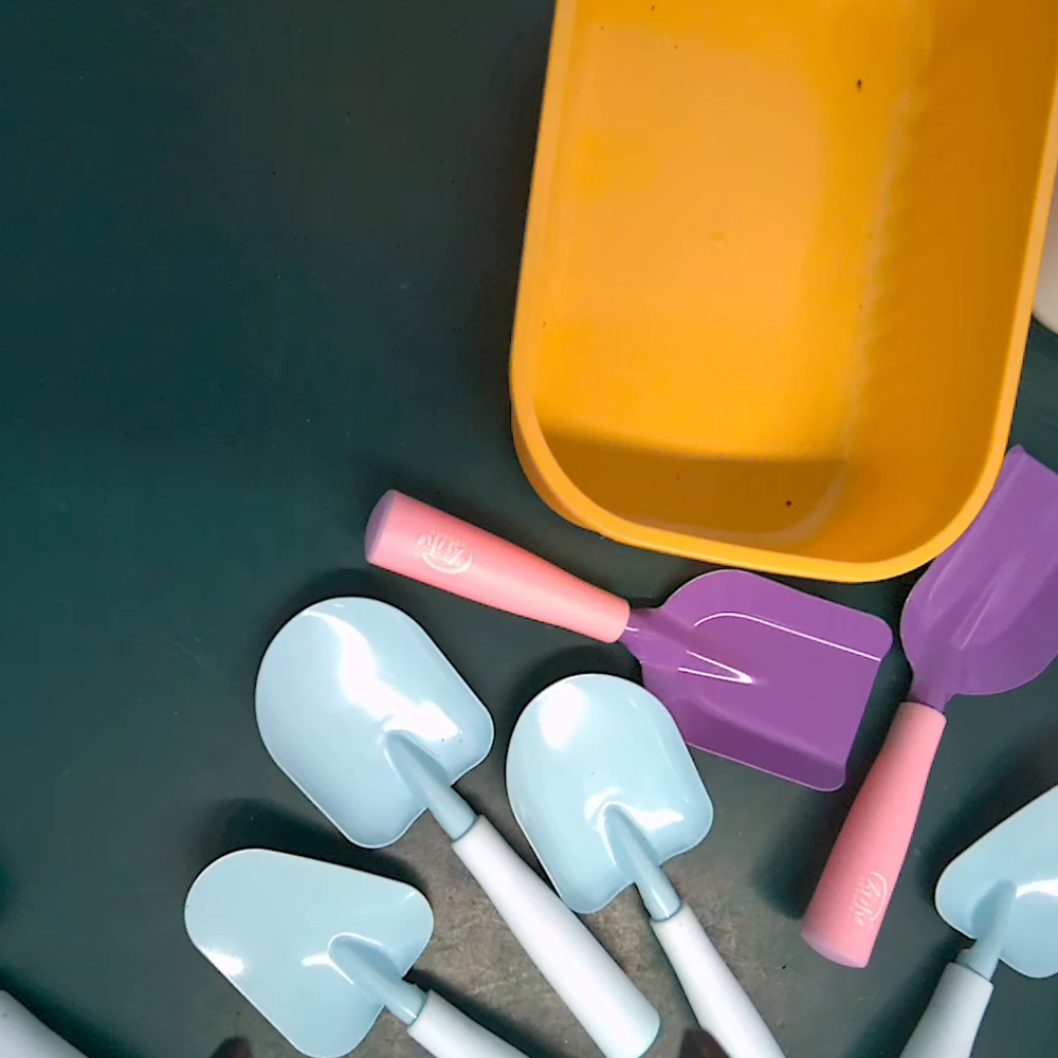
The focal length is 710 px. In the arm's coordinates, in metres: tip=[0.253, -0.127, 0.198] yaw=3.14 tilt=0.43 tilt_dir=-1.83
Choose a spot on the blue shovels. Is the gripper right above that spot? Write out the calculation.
Blue shovels: pixel (370, 711)
Going straight down, the gripper lands at: (416, 733)
Gap right in the picture: about -0.017 m
Gap up in the picture: about 0.008 m
Picture right, in the arm's axes = (cos(yaw), sin(yaw)) = (cos(3.14), sin(3.14)) = (-1.000, 0.002)
Picture up, in the arm's axes = (-sin(yaw), cos(yaw)) = (-0.002, -1.000)
Move = gap right * picture right + gap up * picture up = -0.017 * (-1.000, 0.002) + 0.008 * (-0.002, -1.000) = (0.017, -0.008) m
Goal = tip + move = (0.253, -0.127) + (0.017, -0.008) = (0.270, -0.135) m
Distance to move = sqrt(0.017^2 + (-0.008)^2) = 0.019 m
Lined up (within 0.02 m)? 0.019 < 0.02, so yes
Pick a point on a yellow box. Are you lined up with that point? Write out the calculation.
Yellow box: pixel (781, 560)
Going straight down, the gripper lands at: (416, 733)
Gap right in the picture: about 0.114 m
Gap up in the picture: about 0.060 m
Picture right, in the arm's axes = (cos(yaw), sin(yaw)) = (cos(3.14), sin(3.14)) = (-1.000, 0.002)
Picture up, in the arm's axes = (-sin(yaw), cos(yaw)) = (-0.002, -1.000)
Move = gap right * picture right + gap up * picture up = 0.114 * (-1.000, 0.002) + 0.060 * (-0.002, -1.000) = (-0.114, -0.060) m
Goal = tip + move = (0.253, -0.127) + (-0.114, -0.060) = (0.139, -0.187) m
Distance to move = sqrt((-0.114)^2 + (-0.060)^2) = 0.129 m
Lined up (within 0.02 m)? 0.129 >= 0.02, so no
